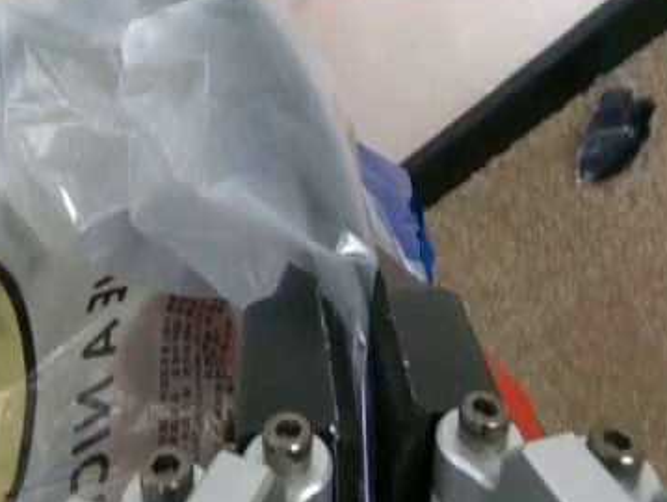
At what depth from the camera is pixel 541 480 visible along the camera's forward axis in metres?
0.075

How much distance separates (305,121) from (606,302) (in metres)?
0.376

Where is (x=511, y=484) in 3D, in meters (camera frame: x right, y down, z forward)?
(0.023, 0.023, 0.081)

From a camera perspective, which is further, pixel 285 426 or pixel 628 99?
pixel 628 99

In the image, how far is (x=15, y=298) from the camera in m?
0.223

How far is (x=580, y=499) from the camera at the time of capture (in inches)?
2.83

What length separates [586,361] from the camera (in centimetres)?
42.9

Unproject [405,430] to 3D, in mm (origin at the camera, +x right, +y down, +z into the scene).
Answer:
(10, 20, 91)

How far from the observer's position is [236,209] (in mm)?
113

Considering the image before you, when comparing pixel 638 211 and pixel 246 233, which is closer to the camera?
pixel 246 233

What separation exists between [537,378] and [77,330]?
32.7 cm

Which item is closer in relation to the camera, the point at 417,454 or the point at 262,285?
the point at 417,454

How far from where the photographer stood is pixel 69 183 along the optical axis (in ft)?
0.565

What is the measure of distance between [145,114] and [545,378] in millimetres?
382

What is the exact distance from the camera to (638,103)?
0.455 m

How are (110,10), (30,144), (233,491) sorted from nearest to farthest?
(233,491), (110,10), (30,144)

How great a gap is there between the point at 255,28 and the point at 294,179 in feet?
0.079

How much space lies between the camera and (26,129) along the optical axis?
173mm

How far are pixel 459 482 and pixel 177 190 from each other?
2.62 inches

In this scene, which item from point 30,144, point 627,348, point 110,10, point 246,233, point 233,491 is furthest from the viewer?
point 627,348

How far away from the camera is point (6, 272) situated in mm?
218

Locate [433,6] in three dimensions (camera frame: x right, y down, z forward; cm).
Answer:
(6.5, -12.1, 41.4)

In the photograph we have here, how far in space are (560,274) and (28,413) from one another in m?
0.365
